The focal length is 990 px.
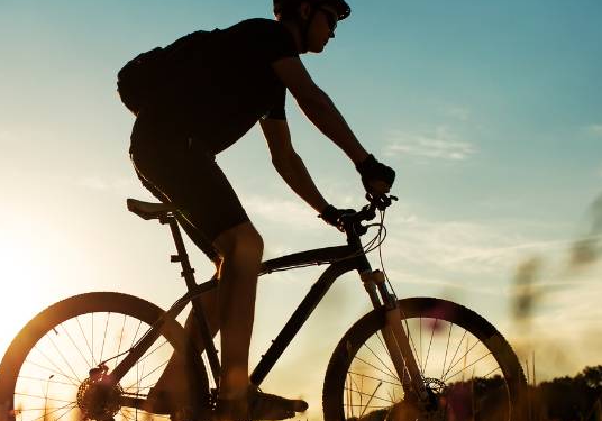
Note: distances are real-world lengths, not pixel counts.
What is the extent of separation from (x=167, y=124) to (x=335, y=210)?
1.07m

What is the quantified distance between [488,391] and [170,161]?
2.14 meters

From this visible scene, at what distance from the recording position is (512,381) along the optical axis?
5.35 metres

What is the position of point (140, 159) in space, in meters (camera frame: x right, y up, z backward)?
(-0.84, 0.27, -5.16)

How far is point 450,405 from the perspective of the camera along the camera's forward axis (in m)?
5.10

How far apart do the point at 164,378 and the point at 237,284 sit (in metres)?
0.71

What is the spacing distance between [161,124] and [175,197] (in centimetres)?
40

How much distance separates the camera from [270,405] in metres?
5.17

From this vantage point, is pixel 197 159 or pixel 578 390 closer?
pixel 197 159

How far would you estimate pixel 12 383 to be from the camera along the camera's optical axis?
5244mm

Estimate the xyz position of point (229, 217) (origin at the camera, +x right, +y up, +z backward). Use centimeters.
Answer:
(-36, -3, -500)

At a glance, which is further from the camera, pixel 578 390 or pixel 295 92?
pixel 578 390

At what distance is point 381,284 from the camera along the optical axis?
5428mm

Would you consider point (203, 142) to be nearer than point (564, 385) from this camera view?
Yes

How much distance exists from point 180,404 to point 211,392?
0.18m

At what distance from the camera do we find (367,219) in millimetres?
5359

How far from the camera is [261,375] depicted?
17.2 ft

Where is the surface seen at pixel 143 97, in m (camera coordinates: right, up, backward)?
(-0.84, 0.60, -5.18)

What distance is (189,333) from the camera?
5.33 m

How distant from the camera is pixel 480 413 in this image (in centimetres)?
506

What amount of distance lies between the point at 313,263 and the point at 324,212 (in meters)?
0.35
